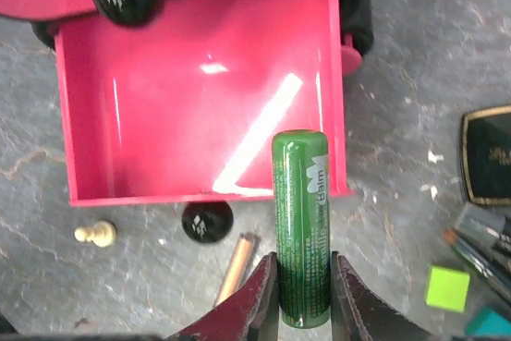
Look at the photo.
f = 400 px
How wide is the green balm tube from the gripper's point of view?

I'd say 1.8 centimetres.

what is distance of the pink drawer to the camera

26.1 centimetres, roughly.

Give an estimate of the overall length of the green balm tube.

It's about 6.6 centimetres long.

